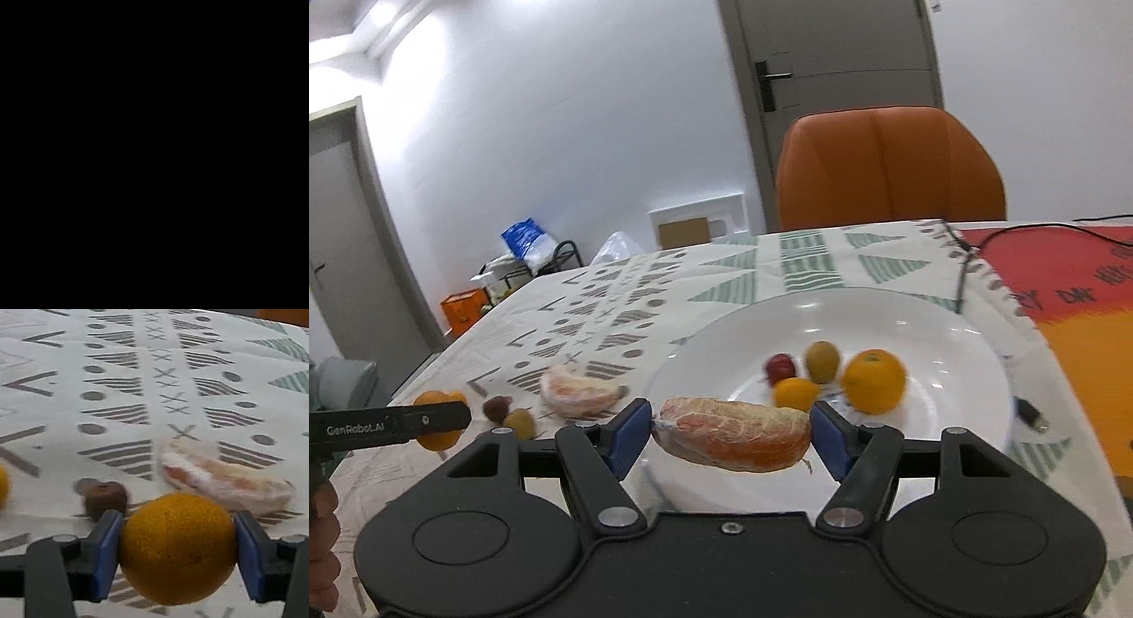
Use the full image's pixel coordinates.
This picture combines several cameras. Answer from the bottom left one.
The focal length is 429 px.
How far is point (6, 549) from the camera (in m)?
0.201
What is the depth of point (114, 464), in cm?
26.6
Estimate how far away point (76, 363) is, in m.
0.365
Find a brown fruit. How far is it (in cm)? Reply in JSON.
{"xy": [104, 498], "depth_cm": 22.3}
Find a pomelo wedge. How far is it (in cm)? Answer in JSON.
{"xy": [223, 478], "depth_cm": 25.2}
